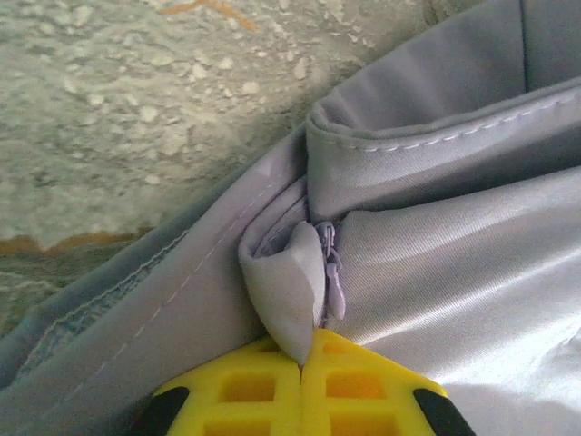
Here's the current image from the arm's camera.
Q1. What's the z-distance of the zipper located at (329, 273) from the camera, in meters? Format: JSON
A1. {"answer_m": 0.081}

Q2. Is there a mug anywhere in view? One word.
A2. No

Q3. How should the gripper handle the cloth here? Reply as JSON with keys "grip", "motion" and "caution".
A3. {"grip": "pinch the loose fabric flap firmly between the fingertips", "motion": "pull slowly and smoothly", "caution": "avoid snagging the zipper or straining the seams"}

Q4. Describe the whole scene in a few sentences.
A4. A grey-lavender fabric item with white-looking stitching lies folded over a rough, speckled stone-like surface with some rusty orange streaks. A small zipper pull shows near the middle of the fabric. Yellow gripper fingers reach in from the bottom edge and meet at a flap of the cloth.

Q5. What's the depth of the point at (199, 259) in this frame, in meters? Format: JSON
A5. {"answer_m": 0.068}

